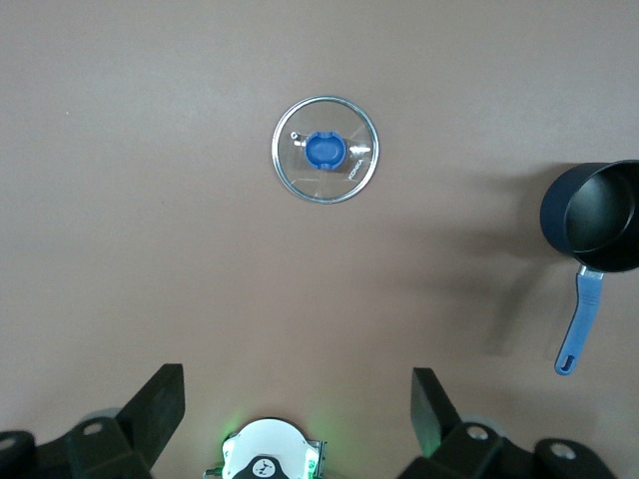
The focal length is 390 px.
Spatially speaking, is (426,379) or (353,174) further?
(353,174)

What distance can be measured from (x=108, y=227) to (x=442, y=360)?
0.647m

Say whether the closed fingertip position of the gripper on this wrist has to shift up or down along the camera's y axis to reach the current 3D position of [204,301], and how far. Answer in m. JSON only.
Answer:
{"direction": "down", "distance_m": 0.043}

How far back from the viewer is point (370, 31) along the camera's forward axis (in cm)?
59.3

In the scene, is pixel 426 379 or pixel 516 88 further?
pixel 516 88

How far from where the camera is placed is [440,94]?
61.1cm

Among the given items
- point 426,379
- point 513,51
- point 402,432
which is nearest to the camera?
point 426,379

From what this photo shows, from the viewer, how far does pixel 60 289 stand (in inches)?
27.57

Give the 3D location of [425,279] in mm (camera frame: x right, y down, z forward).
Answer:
(181, 64, 680)

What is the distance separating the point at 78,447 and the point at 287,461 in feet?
2.292

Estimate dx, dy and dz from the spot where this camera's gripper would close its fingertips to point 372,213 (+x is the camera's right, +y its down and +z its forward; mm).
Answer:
(95, -114, 492)

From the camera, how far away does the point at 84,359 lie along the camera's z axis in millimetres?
731

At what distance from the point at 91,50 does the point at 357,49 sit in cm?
42.2

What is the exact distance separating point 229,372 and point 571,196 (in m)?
0.647

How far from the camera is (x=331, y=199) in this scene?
0.650 meters

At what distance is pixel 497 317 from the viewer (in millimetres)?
693

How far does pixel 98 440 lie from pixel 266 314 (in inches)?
24.00

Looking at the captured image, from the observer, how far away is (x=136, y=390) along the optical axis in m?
0.744

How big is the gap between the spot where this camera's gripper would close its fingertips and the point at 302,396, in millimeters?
619

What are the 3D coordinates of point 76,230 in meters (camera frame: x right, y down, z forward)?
(-0.433, -0.024, 0.675)

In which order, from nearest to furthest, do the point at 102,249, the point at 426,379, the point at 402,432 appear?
the point at 426,379 < the point at 102,249 < the point at 402,432

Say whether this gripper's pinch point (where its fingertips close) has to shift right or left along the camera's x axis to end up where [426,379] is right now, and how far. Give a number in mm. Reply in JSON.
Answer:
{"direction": "right", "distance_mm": 48}

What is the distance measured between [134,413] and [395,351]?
25.38 inches

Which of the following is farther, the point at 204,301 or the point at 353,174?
the point at 204,301

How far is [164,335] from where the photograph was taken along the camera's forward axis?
0.716m

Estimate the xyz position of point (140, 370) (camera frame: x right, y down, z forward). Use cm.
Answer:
(-34.8, 24.3, 73.4)

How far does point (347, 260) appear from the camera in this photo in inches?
26.60
